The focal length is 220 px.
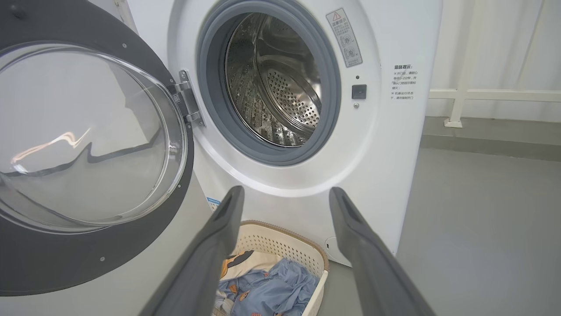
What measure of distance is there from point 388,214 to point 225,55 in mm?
505

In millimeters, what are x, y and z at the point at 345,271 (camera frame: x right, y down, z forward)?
(182, 268, 583)

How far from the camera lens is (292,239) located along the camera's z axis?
1.810 ft

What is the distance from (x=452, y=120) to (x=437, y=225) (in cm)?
63.6

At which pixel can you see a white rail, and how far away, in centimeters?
(482, 95), 92.1 centimeters

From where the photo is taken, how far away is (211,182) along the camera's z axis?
680 mm

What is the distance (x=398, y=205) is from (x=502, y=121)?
3.523 ft

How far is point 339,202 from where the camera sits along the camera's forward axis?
9.1 centimetres

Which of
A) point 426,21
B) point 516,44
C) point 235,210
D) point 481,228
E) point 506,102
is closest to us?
point 235,210

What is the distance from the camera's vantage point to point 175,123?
52.3 centimetres

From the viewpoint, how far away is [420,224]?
2.211 feet

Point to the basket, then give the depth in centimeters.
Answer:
(284, 245), 58.0 centimeters

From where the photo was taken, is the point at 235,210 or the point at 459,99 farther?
the point at 459,99

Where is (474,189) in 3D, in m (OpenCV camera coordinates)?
(0.712, 0.063, 0.760)

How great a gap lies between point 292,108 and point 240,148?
343mm

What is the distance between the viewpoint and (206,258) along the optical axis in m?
0.07

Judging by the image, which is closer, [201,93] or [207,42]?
[207,42]

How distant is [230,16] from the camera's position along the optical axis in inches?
15.44

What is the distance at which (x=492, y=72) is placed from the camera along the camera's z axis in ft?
2.91
